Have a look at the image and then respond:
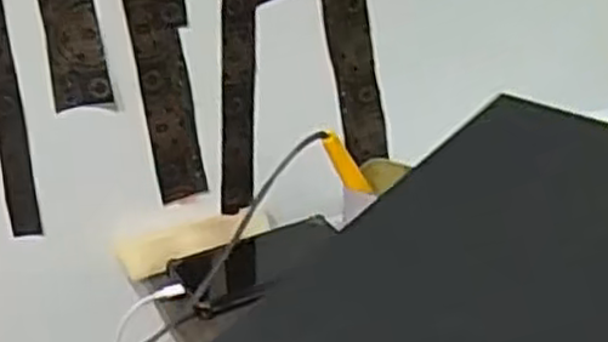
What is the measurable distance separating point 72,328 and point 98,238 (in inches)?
3.56

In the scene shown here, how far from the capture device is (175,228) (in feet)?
2.56

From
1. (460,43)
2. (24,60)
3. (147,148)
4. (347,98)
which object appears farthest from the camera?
(460,43)

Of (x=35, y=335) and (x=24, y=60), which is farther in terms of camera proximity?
(x=35, y=335)

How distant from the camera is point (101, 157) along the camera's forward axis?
28.63 inches

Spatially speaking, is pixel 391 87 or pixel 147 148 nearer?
pixel 147 148

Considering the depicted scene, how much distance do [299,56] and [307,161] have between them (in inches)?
5.32

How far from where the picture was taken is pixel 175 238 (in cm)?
78.4

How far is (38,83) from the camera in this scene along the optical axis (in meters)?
0.68

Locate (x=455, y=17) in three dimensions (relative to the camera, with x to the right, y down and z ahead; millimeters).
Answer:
(158, -163, 926)

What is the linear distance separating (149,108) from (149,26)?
0.07 m

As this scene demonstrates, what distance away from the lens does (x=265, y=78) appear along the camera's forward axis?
77.1 cm

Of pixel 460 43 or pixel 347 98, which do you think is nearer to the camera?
pixel 347 98

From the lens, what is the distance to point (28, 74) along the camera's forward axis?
674 millimetres

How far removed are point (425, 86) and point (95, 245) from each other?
459 mm

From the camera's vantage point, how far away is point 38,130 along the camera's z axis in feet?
2.29

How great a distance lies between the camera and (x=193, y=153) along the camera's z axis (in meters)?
0.78

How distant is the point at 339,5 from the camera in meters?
0.76

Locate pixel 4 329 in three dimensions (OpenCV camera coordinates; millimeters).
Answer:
(-278, 147, 753)

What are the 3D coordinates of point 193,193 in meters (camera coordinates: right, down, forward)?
(-0.104, 0.021, 0.787)

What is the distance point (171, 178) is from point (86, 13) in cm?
17.8

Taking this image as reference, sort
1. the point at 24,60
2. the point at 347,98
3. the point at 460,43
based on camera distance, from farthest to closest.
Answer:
the point at 460,43, the point at 347,98, the point at 24,60

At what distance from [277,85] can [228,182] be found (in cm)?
10.3
